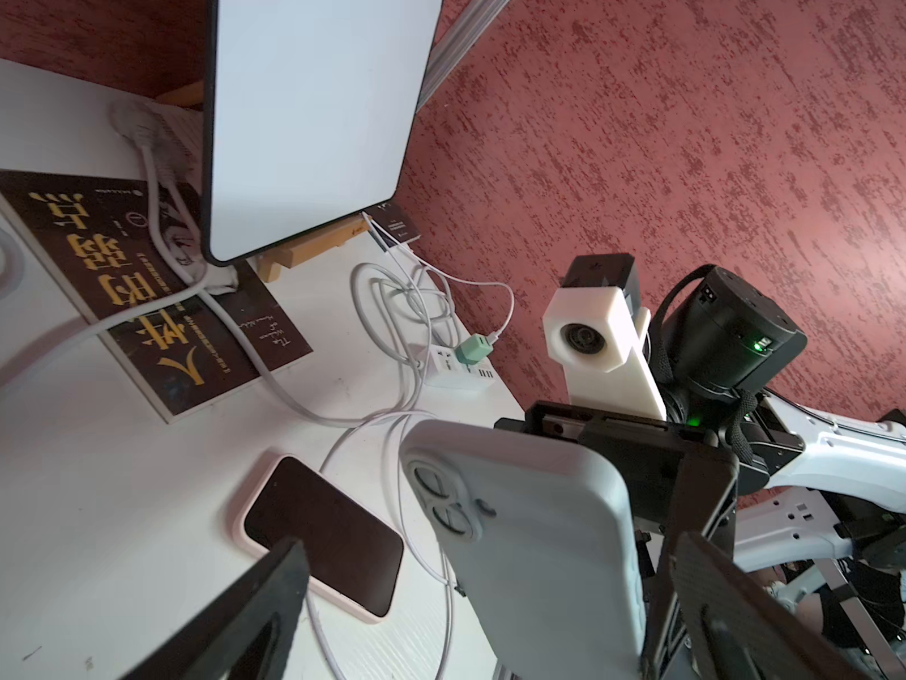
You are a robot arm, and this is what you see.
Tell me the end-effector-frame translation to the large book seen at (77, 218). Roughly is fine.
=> left by 33 cm, then up by 3 cm, then forward by 25 cm
